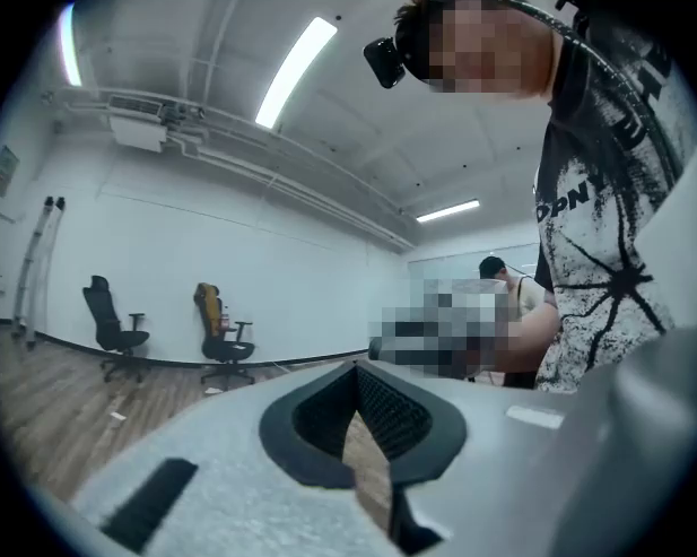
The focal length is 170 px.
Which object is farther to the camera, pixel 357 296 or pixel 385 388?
pixel 357 296

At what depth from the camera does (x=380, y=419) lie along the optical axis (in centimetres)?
7.8

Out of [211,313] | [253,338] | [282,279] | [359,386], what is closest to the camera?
[359,386]

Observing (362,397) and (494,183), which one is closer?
(362,397)

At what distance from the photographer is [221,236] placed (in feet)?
7.107

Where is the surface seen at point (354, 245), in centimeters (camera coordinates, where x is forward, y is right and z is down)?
(387.1, 13.0, -75.8)

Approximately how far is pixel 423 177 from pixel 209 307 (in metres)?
4.402

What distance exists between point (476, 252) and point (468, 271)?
461 millimetres

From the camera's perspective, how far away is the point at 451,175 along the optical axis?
2927 mm

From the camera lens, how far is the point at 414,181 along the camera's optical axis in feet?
10.709

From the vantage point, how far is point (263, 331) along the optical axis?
7.914ft

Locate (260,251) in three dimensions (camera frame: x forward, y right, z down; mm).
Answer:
(2546, -1417, -439)

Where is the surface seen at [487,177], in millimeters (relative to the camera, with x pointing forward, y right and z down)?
(2742, 2999, -2195)

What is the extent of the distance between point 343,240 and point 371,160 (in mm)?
1706

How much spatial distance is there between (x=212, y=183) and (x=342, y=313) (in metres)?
3.279

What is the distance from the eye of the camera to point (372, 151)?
2616mm

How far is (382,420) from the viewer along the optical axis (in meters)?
0.076

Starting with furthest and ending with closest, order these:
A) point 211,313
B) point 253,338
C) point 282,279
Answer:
point 282,279 > point 253,338 > point 211,313

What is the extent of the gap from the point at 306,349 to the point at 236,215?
2521 millimetres

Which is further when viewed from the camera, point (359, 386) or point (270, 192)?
point (270, 192)

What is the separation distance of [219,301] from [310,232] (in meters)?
1.968

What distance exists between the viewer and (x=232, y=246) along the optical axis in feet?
7.414

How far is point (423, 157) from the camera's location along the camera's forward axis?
8.626 ft
